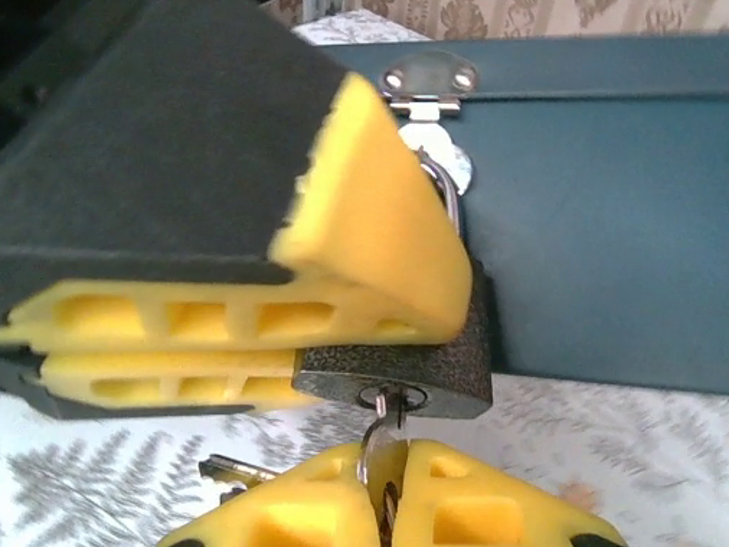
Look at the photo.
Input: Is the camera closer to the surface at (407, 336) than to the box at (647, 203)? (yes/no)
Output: Yes.
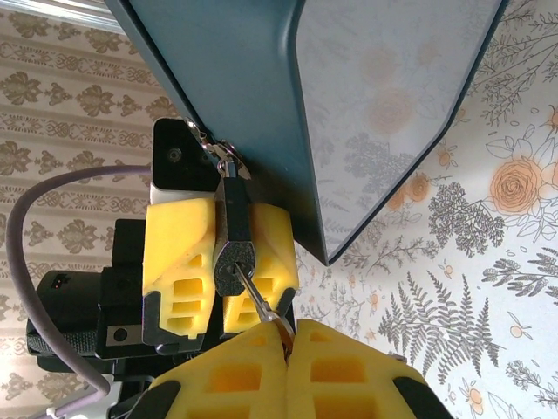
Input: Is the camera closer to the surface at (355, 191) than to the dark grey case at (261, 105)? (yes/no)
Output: No.
